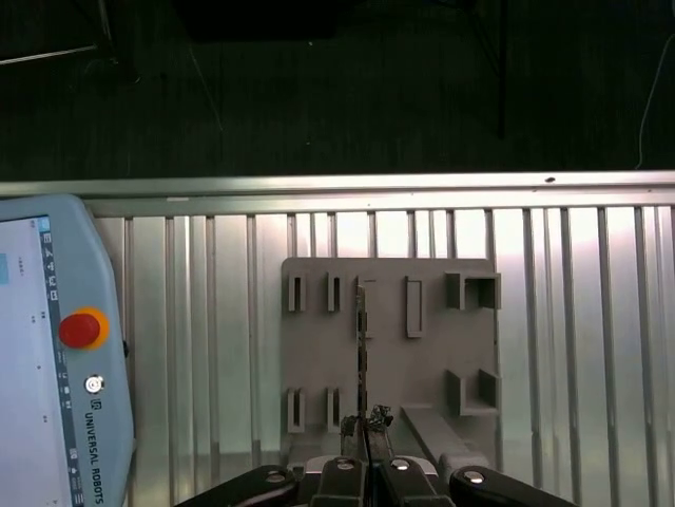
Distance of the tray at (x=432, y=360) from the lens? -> 40.4 centimeters
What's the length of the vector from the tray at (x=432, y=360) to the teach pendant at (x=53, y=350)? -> 34.7 centimeters
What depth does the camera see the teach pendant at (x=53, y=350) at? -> 36.5 centimeters
